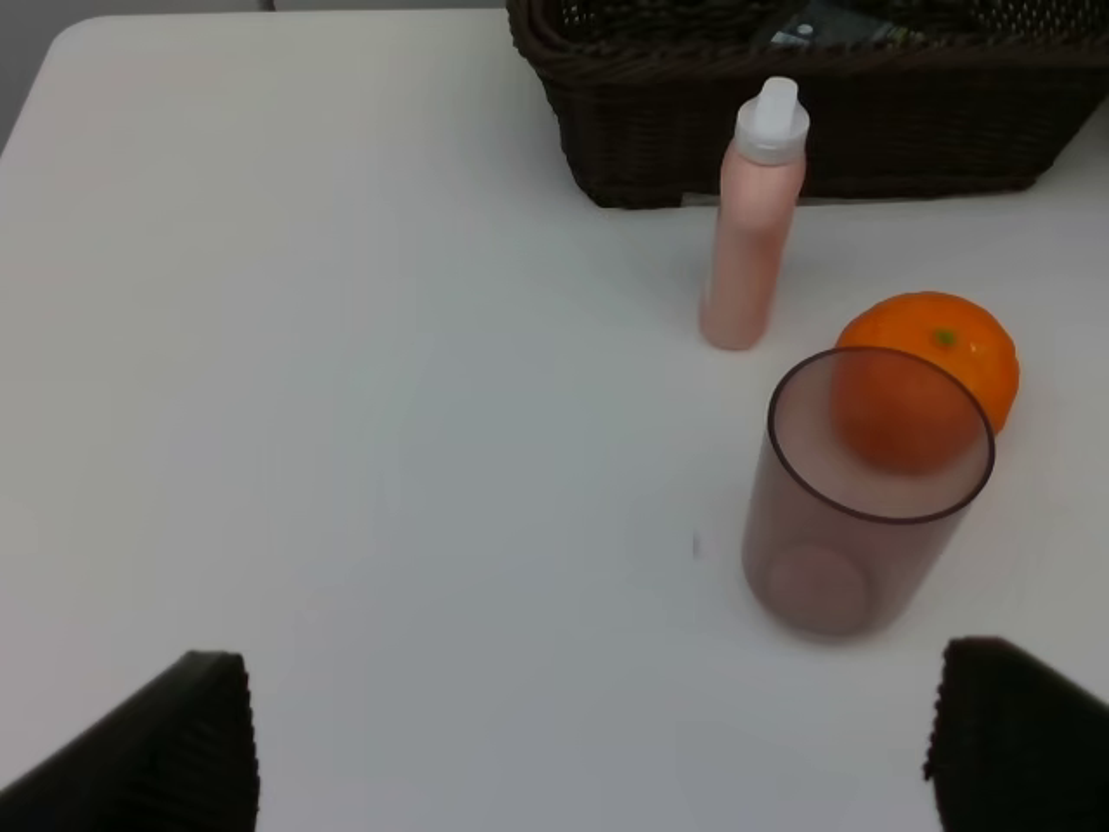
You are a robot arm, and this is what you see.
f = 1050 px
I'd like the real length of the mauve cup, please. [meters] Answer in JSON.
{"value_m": 0.105}
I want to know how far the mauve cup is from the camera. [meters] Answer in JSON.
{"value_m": 0.379}
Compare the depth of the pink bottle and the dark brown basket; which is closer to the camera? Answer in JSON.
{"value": "pink bottle"}
